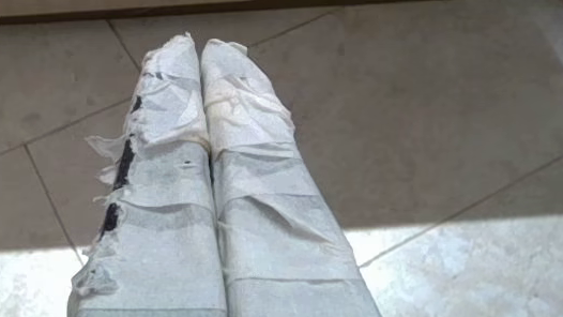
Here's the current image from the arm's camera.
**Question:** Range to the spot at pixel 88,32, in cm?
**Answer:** 98.7 cm

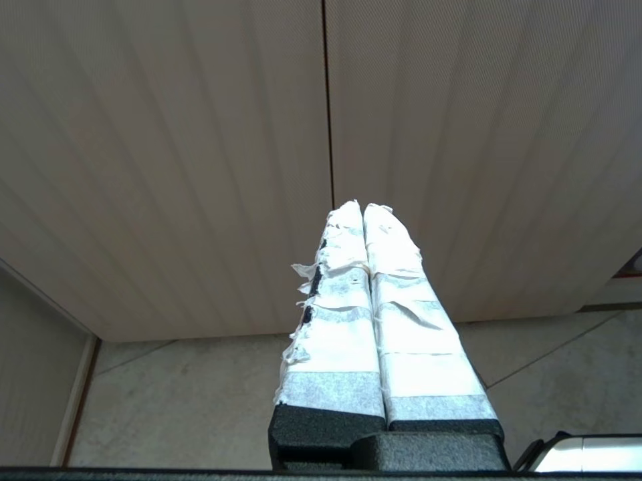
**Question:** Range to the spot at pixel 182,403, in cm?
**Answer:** 77.2 cm

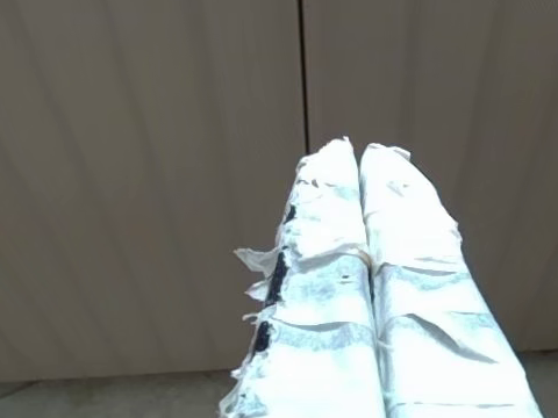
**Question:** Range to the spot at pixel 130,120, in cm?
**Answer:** 45.5 cm

